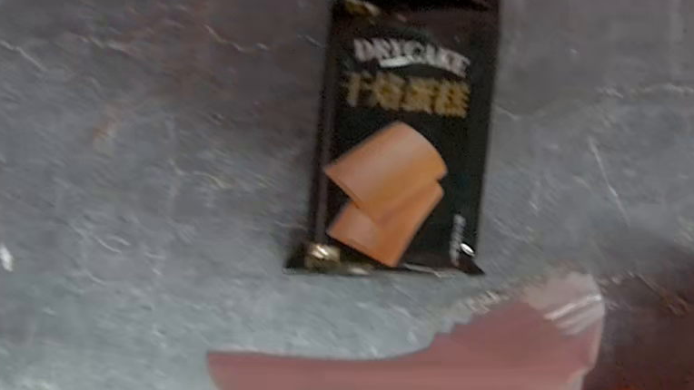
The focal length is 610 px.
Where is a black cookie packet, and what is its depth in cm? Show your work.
Pixel: (397, 182)
Endpoints: (320, 116), (489, 127)
Size in the image = √((489 - 320)² + (127 - 116)²) = 169 px
Actual size ≈ 4.1 cm
Distance from the camera = focal length · actual size / size in the image = 610 · 4.1 / 169 = 14.8 cm
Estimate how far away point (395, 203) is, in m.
0.151
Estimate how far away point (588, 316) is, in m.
0.088
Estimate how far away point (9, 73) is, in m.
0.144
